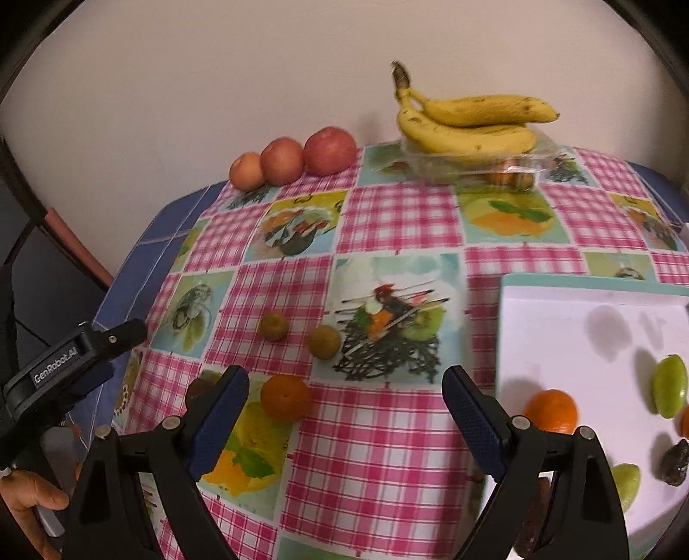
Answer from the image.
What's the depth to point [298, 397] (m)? About 0.170m
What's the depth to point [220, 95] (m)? About 0.341m
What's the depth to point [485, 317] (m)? About 0.182m
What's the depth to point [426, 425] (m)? About 0.155m
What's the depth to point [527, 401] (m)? About 0.136m
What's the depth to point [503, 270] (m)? About 0.193m
